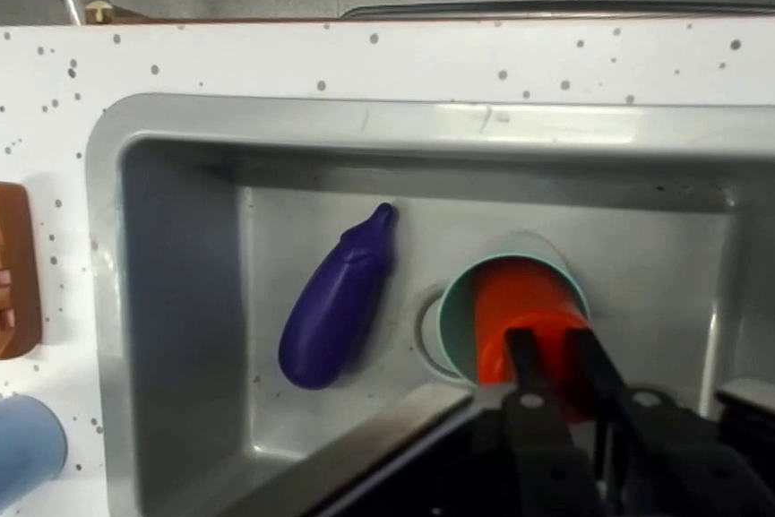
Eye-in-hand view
[request] will need to grip the purple eggplant, how wide is it
(1) 3.1 cm (2) 6.9 cm (3) 2.1 cm (4) 4.6 cm
[reply] (1) 3.1 cm
[request] Need to know how long the purple eggplant is before moving on.
(1) 4.9 cm (2) 15.7 cm (3) 8.7 cm (4) 28.2 cm
[reply] (3) 8.7 cm
